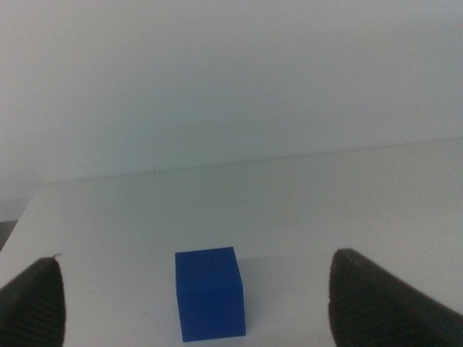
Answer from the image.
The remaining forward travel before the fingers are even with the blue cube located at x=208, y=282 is 17.0 cm.
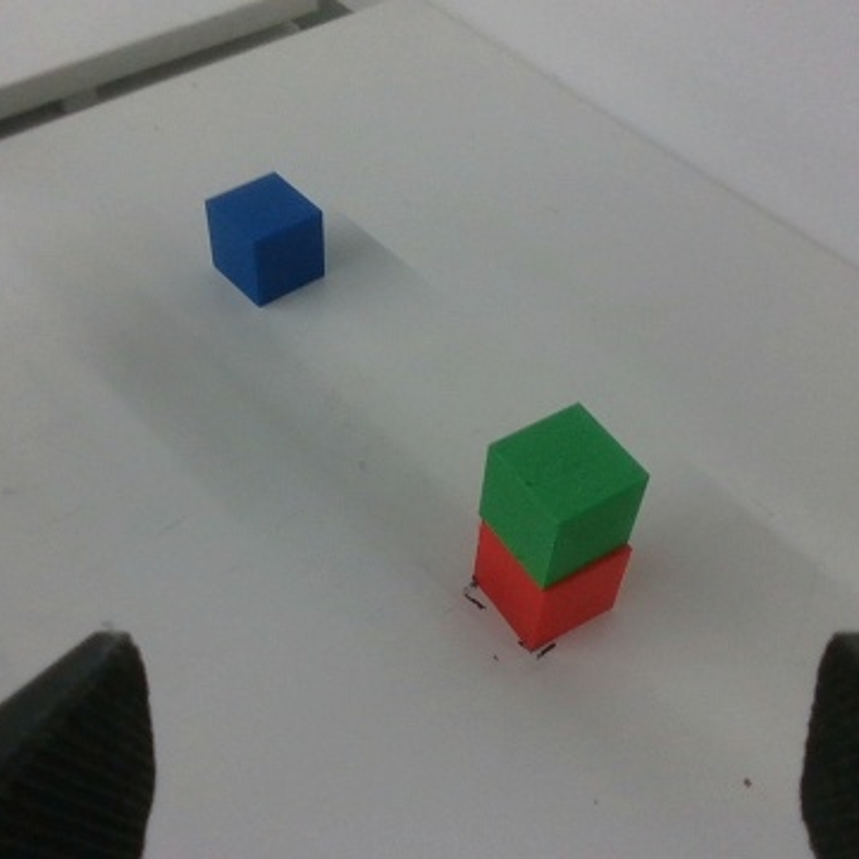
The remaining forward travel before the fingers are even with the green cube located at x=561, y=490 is 30.6 cm.
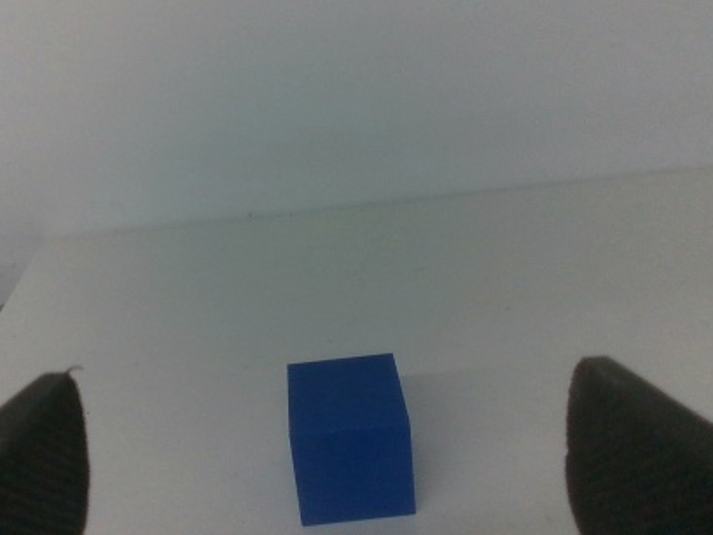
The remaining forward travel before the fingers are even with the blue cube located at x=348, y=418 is 17.0 cm.
